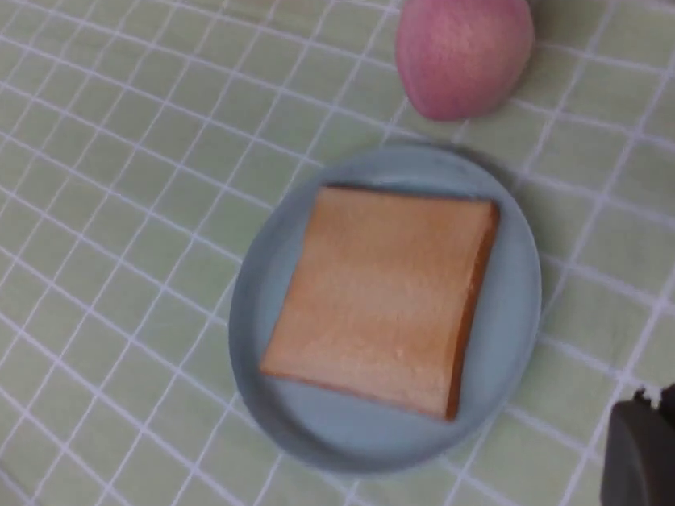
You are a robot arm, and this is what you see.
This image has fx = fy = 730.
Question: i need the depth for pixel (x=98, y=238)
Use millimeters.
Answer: Around 562 mm

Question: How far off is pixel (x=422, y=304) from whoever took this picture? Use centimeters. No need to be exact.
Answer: Around 39 cm

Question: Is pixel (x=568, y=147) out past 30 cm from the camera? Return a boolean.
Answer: True

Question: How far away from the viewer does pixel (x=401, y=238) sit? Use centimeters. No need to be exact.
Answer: Around 41 cm

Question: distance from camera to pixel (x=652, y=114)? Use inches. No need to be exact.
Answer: Around 16 in

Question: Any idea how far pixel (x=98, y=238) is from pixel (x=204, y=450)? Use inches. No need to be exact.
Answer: Around 8 in

